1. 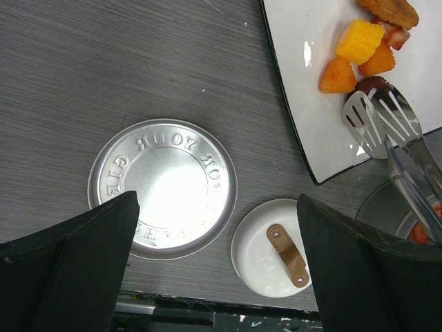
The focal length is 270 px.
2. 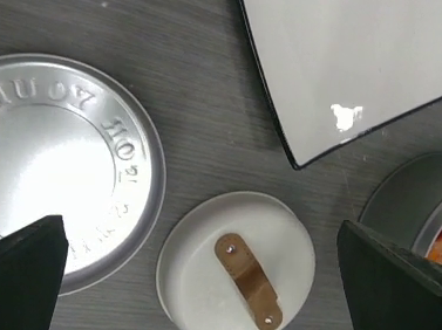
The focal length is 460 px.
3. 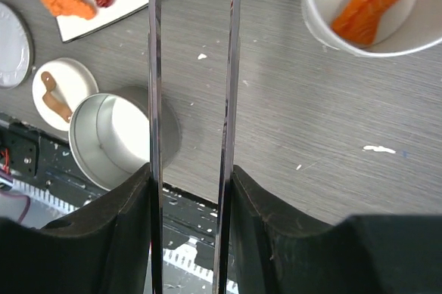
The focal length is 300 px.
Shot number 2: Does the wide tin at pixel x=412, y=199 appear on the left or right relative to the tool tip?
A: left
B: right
B
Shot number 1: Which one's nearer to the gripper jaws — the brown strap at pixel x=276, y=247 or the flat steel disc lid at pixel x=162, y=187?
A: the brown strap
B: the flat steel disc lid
B
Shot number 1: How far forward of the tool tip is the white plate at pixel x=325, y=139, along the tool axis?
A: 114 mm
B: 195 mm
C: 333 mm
A
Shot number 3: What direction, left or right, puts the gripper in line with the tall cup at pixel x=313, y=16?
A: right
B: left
A
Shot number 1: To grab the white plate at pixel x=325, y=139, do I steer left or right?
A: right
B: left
A
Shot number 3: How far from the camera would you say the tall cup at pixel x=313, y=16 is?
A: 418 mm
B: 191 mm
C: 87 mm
B
